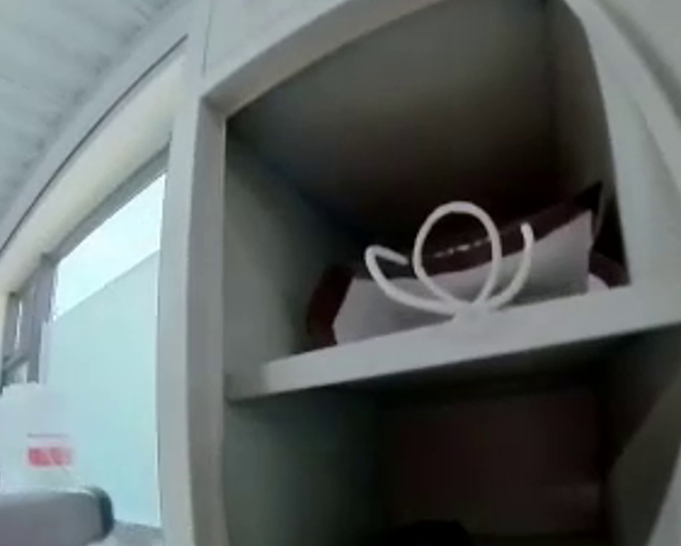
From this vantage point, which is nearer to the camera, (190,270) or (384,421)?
(190,270)

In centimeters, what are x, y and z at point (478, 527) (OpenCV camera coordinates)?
(19.9, 33.0, 40.4)

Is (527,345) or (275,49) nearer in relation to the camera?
(527,345)

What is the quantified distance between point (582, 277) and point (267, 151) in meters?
0.29

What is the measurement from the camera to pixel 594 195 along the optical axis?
248mm

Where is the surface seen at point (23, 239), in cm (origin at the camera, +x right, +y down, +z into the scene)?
(-215.9, -36.4, 206.2)

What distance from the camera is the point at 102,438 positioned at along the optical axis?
54.46 inches

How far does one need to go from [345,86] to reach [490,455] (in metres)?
0.46

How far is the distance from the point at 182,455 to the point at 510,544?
0.41 metres

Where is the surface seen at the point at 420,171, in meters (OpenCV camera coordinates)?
(0.088, -0.113, 0.413)

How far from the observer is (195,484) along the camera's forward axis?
0.17 meters

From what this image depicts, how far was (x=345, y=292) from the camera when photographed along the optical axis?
1.189 ft

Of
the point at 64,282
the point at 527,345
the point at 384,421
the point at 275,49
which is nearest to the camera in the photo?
the point at 527,345

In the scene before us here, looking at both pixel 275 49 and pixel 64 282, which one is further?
pixel 64 282

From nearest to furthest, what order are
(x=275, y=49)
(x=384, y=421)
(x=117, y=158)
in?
(x=275, y=49), (x=384, y=421), (x=117, y=158)

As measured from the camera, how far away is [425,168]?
40.8 cm

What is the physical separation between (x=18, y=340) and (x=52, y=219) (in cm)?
134.5

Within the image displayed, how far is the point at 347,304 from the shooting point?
36.3 centimetres

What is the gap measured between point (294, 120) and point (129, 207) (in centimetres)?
193.0

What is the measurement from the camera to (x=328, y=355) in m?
0.22

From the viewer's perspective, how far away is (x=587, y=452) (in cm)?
38.3

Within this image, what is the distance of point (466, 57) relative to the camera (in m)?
0.28

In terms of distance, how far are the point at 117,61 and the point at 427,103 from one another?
1.81m
